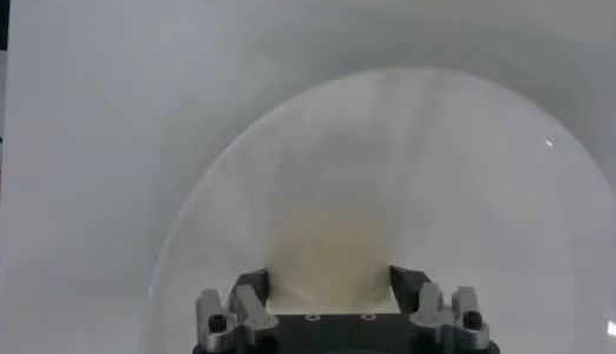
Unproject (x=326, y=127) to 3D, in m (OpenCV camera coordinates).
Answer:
(0.011, -0.030, 0.234)

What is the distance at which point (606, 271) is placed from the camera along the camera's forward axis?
268 millimetres

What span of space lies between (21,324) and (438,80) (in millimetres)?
287

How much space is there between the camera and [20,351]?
0.218m

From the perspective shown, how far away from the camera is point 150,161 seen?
228 millimetres

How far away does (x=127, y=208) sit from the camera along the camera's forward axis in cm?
22.7

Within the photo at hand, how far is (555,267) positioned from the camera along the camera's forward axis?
263mm

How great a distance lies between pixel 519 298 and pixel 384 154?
14.1 cm

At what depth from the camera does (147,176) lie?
8.98 inches

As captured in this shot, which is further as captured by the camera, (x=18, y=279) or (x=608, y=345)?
(x=608, y=345)

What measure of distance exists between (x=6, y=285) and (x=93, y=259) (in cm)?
4.8

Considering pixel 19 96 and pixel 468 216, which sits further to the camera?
pixel 468 216

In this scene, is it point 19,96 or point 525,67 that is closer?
point 19,96

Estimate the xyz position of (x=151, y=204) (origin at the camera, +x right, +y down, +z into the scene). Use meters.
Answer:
(-0.092, 0.016, 0.228)

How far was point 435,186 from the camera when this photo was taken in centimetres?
25.0

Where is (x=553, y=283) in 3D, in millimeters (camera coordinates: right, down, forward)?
(172, 74, 264)

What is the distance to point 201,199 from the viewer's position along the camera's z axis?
8.85 inches

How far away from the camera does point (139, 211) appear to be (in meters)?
0.227

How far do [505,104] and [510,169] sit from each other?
4.2cm

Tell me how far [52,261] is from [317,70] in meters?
0.192

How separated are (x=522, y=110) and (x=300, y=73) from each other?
0.148 metres
